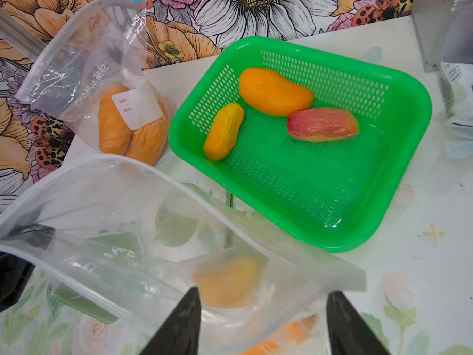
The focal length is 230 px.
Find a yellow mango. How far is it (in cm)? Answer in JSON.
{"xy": [221, 137], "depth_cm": 44.9}
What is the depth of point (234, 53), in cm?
46.8
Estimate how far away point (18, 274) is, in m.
0.19
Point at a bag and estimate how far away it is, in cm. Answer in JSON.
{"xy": [85, 82], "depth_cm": 36.8}
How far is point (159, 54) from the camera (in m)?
0.64
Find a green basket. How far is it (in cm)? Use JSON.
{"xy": [323, 188], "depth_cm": 39.7}
